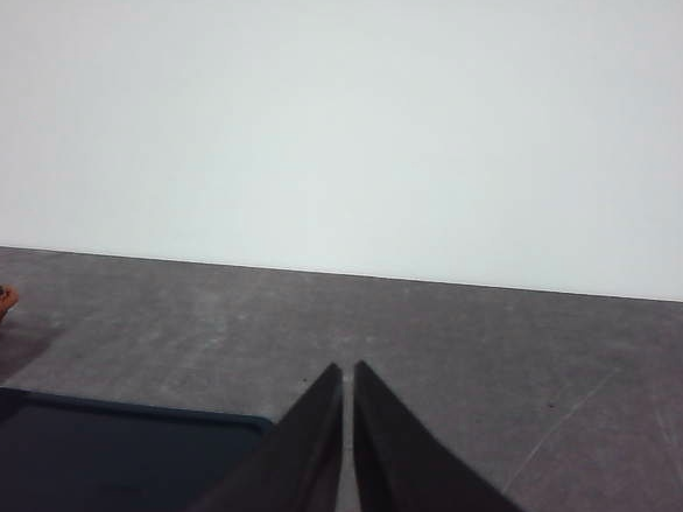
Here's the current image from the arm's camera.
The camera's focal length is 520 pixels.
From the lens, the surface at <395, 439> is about 8.6 centimetres away.
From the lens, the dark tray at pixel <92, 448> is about 39.4 centimetres away.
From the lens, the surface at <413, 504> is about 6.9 centimetres away.
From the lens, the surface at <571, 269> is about 71.7 centimetres away.
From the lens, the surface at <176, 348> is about 54.3 centimetres away.
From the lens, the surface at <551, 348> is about 57.6 centimetres away.
